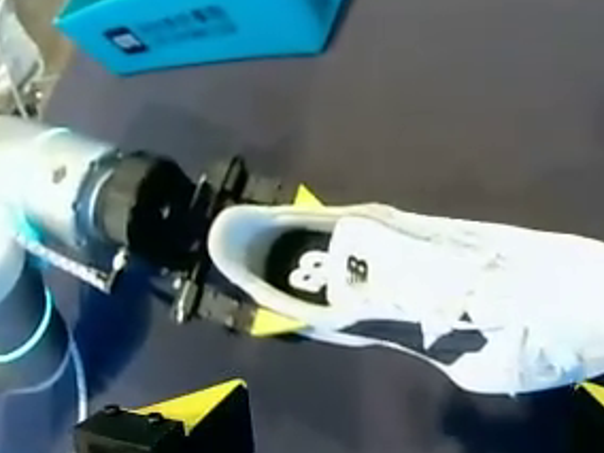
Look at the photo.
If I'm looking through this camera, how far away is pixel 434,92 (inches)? I'd say 15 inches.
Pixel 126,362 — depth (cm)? Pixel 126,362 sits about 44 centimeters away.
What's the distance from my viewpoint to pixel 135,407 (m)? Pixel 135,407 sits about 0.42 meters away.
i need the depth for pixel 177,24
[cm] Somewhere near 45 centimeters.
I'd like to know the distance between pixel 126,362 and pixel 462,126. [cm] They're about 41 centimeters apart.
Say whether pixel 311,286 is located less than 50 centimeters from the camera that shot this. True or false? True.
